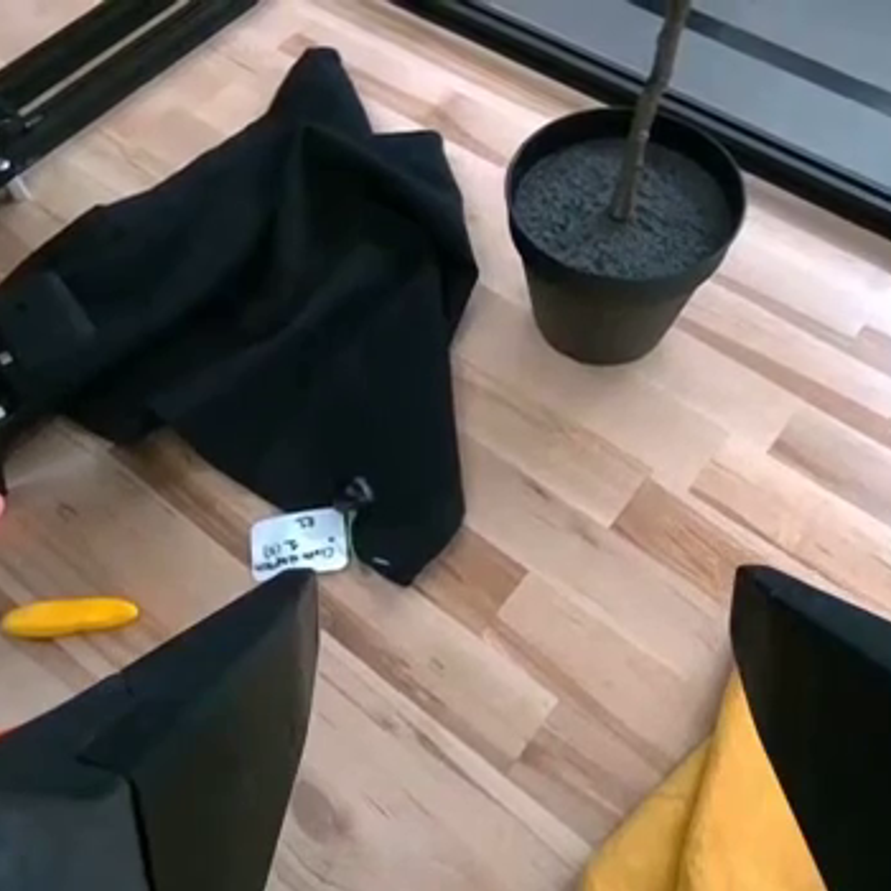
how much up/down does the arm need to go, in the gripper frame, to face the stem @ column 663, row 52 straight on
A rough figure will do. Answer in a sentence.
Go 95 mm up.

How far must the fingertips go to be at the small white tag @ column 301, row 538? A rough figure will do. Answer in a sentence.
The gap is 339 mm.

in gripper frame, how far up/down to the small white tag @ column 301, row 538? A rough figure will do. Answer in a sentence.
Go 136 mm down.

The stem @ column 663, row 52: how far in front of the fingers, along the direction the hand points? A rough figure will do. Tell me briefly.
290 mm forward.

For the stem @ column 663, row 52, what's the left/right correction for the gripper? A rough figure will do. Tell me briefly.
Something like 77 mm right.

